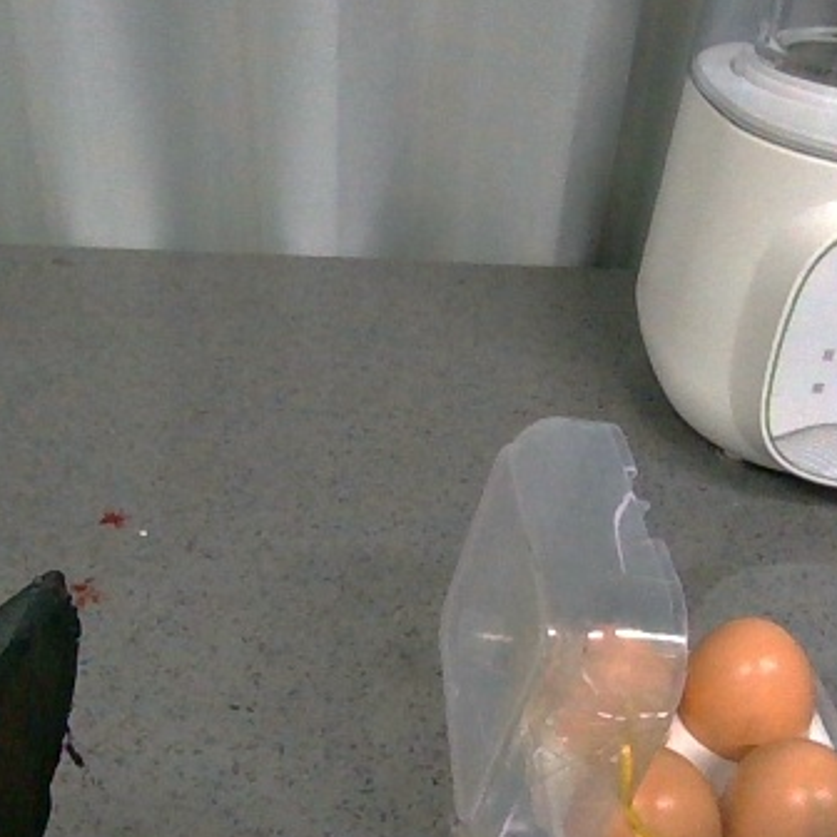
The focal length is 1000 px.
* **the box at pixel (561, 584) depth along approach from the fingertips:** 8 centimeters
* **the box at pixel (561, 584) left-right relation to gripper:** right
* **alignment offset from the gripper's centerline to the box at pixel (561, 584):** right 3 centimeters / down 7 centimeters
